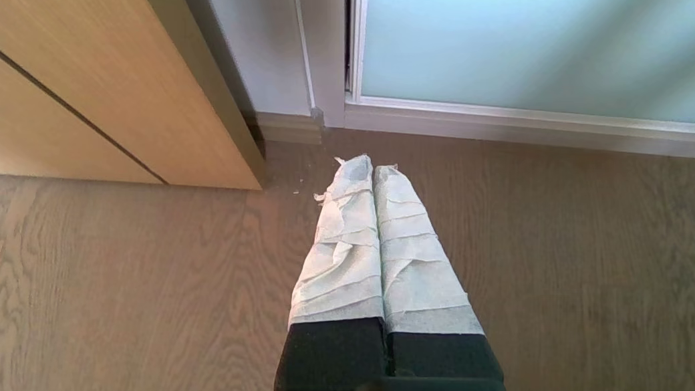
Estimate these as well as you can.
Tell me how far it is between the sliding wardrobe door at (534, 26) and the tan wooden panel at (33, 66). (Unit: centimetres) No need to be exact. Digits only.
50
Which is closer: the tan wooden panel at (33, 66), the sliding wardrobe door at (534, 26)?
tan wooden panel
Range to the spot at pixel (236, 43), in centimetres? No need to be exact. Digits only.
49
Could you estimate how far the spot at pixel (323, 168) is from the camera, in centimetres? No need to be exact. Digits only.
70
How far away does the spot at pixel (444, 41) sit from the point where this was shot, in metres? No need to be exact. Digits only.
0.51
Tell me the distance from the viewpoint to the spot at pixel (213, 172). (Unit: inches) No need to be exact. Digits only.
24
